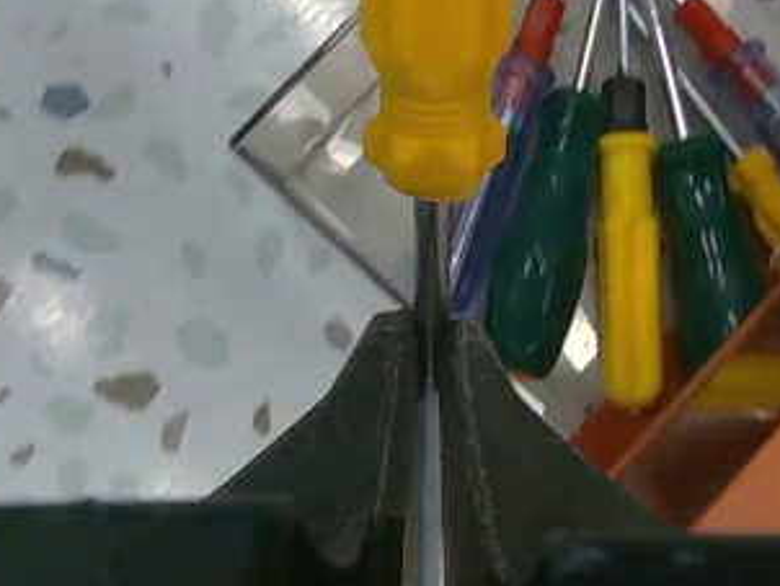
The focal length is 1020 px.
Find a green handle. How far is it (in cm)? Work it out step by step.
Pixel: (541, 262)
Edges: (510, 221), (587, 241)
Size in pixels = sqrt((587 - 510)^2 + (241 - 221)^2) = 80 px
Actual size: about 2.3 cm
Distance = focal length * actual size / size in pixels = 1020 * 2.3 / 80 = 29.3 cm
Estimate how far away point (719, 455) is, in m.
0.201
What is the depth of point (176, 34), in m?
0.332
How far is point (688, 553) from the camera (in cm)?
3.3
